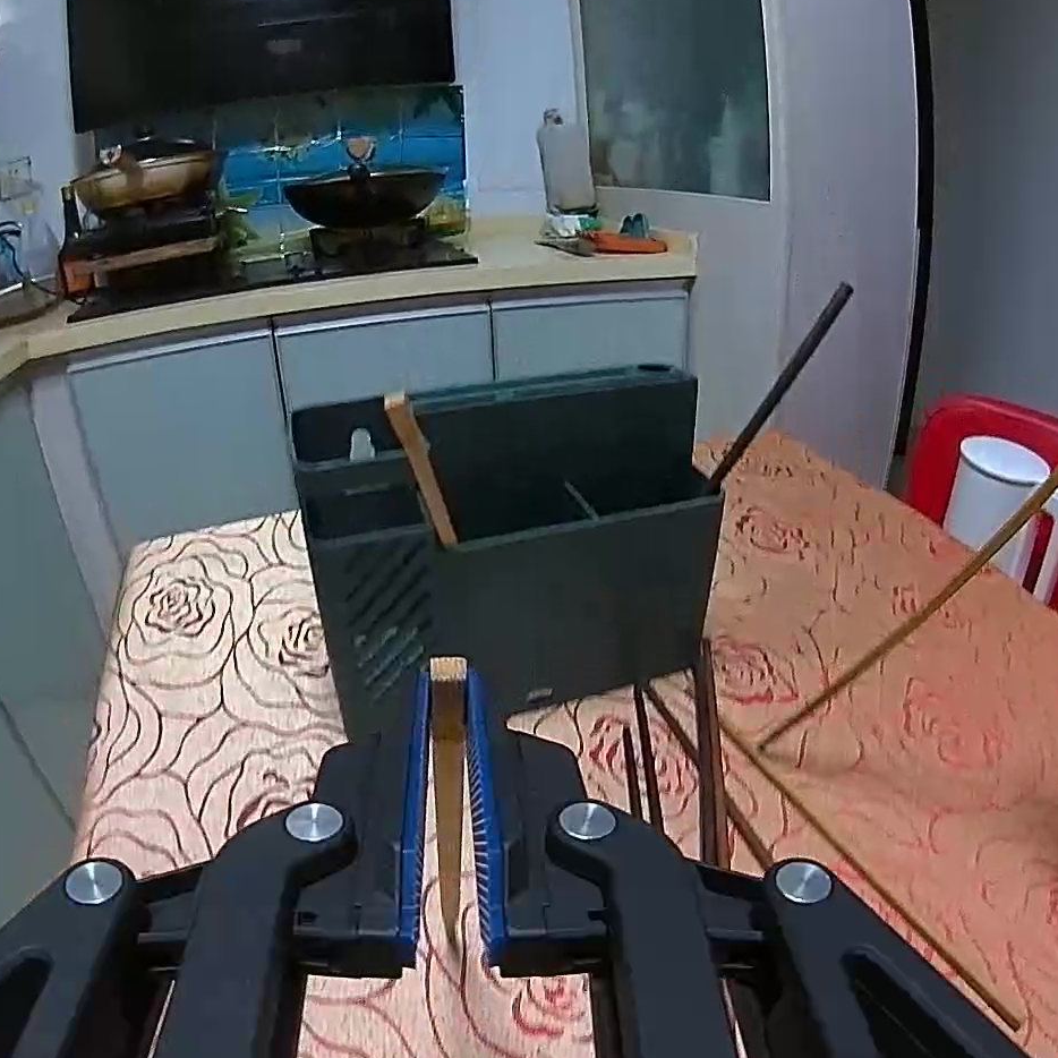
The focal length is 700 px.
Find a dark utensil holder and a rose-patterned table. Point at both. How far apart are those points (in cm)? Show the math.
Dark utensil holder: pixel (530, 582), depth ≈ 33.0 cm
Rose-patterned table: pixel (1006, 786), depth ≈ 26.3 cm
Offset across the image ≈ 28.8 cm
Depth offset = 33.0 - 26.3 = 6.7 cm
Straight-line distance = sqrt(offset across the image^2 + depth offset^2) = sqrt(28.8^2 + 6.7^2) = 29.6 cm
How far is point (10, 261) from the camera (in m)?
1.256
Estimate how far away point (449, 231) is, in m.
1.590
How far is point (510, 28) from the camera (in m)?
1.387
